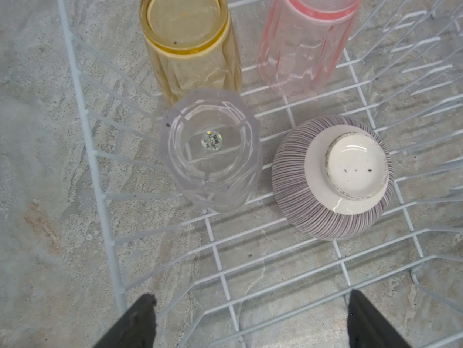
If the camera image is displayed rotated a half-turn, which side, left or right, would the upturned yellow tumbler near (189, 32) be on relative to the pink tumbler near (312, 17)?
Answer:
right
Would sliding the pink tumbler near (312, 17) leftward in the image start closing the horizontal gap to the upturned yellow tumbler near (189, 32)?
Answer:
yes
